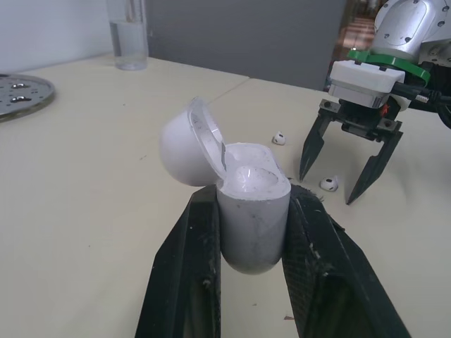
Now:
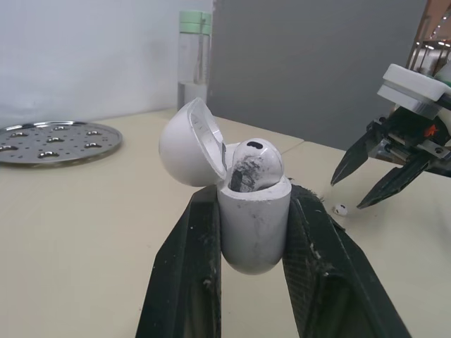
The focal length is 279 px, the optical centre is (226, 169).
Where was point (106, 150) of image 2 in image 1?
[37, 103]
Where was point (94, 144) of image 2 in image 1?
[21, 97]
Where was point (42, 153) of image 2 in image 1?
out of view
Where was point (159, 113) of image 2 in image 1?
[95, 59]
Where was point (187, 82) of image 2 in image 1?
[119, 20]
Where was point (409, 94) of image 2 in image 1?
moved
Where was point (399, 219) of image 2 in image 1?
[331, 142]
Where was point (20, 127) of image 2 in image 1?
out of view
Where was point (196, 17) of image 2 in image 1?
out of view
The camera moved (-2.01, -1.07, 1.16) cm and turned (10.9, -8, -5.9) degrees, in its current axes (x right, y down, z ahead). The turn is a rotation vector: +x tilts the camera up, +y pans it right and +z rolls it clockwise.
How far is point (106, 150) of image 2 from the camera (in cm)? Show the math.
Match in image 1: (37, 103)
Lens distortion: small
With the camera's turn undone = (37, 103) rotated by (-10.9, 8, 5.9) degrees = (98, 145)
Parallax in x = 98 - 106 = -8 px, too small to triangulate
Depth by eye ≈ 42.8 cm
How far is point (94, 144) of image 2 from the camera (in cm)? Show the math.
Match in image 1: (21, 97)
Lens distortion: small
With the camera's turn undone = (21, 97) rotated by (-10.9, 8, 5.9) degrees = (86, 139)
Parallax in x = 86 - 94 = -8 px, too small to triangulate
Depth by eye ≈ 44.9 cm
